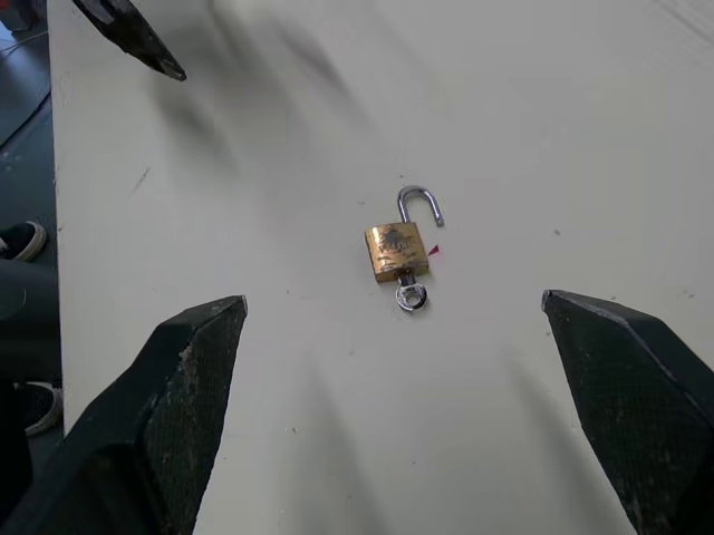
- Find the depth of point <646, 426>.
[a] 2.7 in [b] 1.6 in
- [a]
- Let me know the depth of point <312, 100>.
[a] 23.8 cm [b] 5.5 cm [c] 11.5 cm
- [a]
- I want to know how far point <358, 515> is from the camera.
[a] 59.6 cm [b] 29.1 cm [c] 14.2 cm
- [c]
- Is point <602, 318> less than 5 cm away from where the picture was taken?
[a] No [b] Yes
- [a]
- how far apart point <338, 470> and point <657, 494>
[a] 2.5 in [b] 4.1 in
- [b]
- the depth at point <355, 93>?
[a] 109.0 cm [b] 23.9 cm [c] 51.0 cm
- [b]
